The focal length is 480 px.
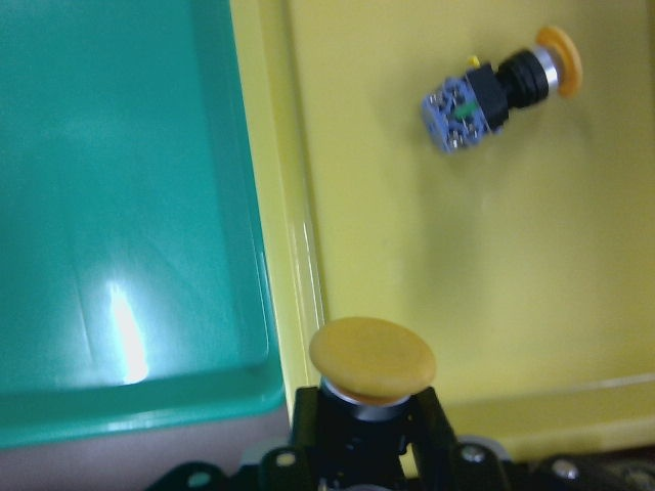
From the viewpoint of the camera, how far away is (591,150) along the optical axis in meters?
0.275

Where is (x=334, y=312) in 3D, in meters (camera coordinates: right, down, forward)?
(0.003, 0.040, 0.283)

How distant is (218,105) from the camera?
0.887ft

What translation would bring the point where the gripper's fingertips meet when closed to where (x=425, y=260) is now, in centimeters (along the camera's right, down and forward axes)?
(4.5, -4.9, 12.0)

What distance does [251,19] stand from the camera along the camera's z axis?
0.238 metres

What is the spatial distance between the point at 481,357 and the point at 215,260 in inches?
6.67

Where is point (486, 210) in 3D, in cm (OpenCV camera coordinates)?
(9.2, -2.1, 27.8)

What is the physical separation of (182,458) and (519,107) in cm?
28.3

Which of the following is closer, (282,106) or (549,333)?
(282,106)

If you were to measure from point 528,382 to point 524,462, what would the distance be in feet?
0.158

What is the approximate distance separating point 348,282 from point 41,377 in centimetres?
19.3

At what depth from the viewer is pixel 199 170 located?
274 mm

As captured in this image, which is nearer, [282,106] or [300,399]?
[300,399]

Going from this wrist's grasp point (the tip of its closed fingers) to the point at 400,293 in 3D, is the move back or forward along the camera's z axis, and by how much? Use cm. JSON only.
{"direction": "forward", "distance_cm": 12.2}

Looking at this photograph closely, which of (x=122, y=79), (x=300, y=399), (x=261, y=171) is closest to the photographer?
(x=300, y=399)

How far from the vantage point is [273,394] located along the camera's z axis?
0.264 m

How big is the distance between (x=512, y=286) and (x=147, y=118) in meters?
0.233

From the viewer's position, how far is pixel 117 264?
279mm

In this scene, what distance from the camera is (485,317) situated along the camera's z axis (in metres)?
0.285

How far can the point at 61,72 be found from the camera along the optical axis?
0.267 metres

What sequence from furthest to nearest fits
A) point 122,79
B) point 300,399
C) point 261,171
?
point 122,79 > point 261,171 > point 300,399

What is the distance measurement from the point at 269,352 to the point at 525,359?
154 millimetres

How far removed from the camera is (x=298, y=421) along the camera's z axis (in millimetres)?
134

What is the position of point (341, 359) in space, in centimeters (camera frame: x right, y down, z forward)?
(0.4, 3.5, 14.7)

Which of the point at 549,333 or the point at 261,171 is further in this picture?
the point at 549,333

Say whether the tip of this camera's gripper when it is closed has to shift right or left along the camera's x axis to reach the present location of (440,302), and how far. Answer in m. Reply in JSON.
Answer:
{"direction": "right", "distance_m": 0.054}

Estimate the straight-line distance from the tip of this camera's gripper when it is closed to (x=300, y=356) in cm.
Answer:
10.1
